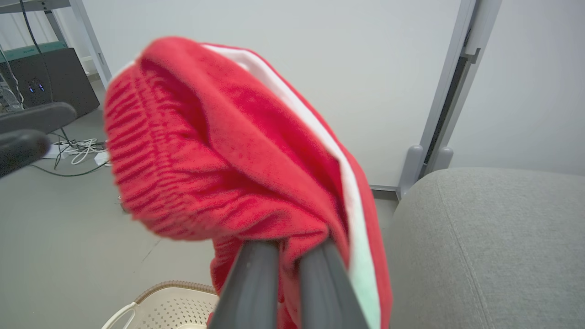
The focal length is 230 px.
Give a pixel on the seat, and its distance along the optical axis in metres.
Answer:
[493,237], 0.255 metres

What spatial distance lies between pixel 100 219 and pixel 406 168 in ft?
3.434

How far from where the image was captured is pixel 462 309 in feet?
0.719

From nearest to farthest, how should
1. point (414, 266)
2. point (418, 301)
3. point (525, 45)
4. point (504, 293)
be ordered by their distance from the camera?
point (504, 293) < point (418, 301) < point (414, 266) < point (525, 45)

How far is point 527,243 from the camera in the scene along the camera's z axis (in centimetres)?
23.6

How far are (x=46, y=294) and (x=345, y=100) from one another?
3.135ft

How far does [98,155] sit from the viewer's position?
3.626 feet

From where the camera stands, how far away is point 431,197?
1.167 ft

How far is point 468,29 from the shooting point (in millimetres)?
470

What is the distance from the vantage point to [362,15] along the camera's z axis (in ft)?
1.597

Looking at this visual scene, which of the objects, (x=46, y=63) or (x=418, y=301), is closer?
(x=418, y=301)

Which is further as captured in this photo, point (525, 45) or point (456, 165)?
point (456, 165)

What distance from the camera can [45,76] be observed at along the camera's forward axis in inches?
49.26

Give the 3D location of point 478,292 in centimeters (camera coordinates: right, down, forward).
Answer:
(19.4, 13.4, 21.9)

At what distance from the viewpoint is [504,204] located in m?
0.289

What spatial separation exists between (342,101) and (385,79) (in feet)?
0.385

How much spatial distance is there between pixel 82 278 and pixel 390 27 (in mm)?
1021

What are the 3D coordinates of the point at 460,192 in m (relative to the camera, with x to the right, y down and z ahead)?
(0.258, 0.046, 0.331)
